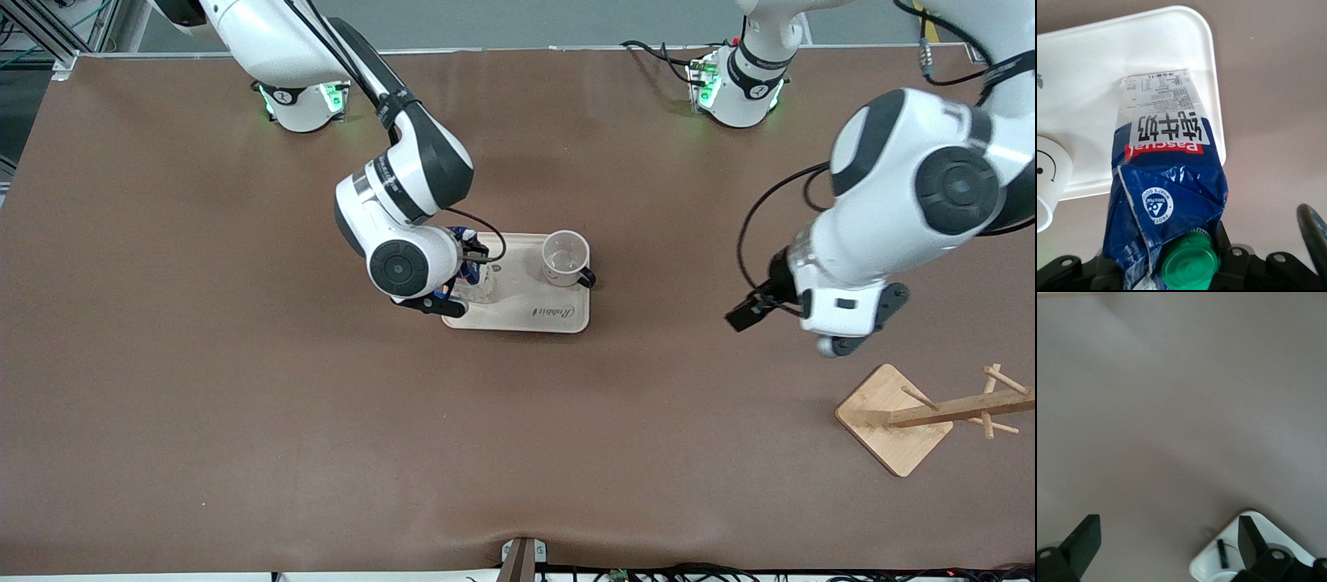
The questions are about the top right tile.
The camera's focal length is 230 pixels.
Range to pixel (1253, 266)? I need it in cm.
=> 11 cm
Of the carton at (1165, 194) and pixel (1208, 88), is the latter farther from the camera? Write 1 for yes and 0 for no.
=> 1
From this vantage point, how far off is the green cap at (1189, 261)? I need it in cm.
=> 12 cm
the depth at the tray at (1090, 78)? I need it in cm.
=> 26 cm
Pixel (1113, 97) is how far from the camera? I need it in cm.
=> 28 cm
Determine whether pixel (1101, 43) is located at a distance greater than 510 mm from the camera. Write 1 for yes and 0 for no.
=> 0
